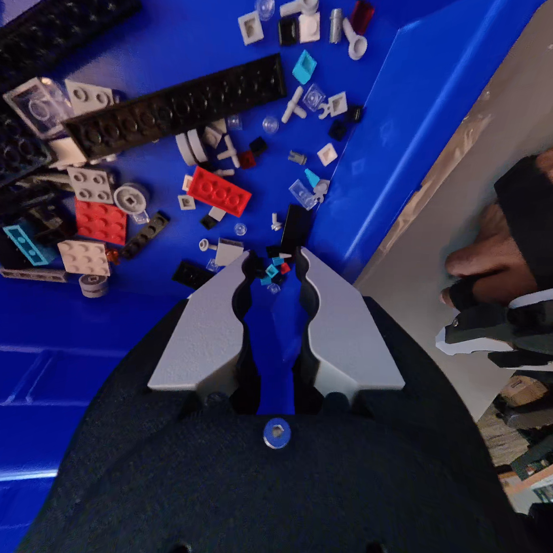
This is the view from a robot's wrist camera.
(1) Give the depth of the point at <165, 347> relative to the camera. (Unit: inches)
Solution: 2.9
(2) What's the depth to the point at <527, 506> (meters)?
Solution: 3.997
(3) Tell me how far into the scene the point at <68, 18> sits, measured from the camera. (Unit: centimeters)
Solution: 8.5
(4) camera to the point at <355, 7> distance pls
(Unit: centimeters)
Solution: 9.7
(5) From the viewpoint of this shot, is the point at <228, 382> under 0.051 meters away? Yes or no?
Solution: No.
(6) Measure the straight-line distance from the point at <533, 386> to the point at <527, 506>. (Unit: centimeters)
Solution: 420.0
